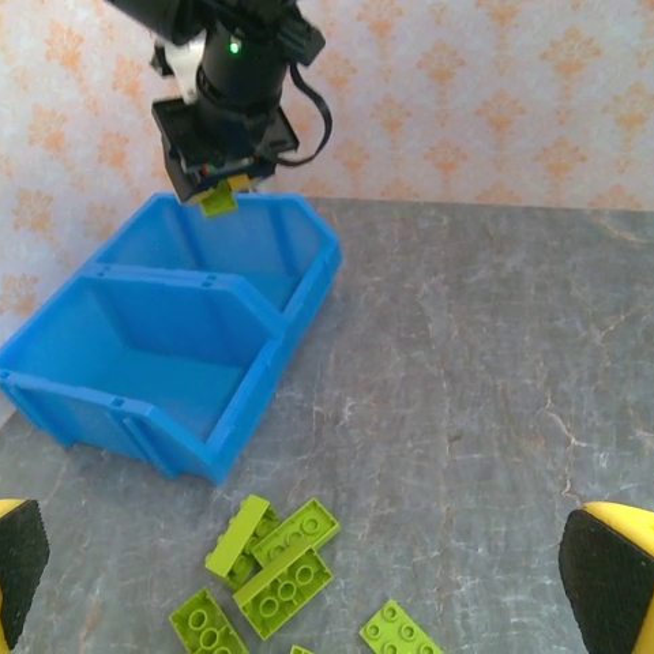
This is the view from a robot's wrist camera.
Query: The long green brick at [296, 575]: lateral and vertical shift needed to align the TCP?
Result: Left by 0.5 centimetres, down by 24.7 centimetres.
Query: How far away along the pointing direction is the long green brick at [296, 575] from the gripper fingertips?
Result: 19.2 centimetres.
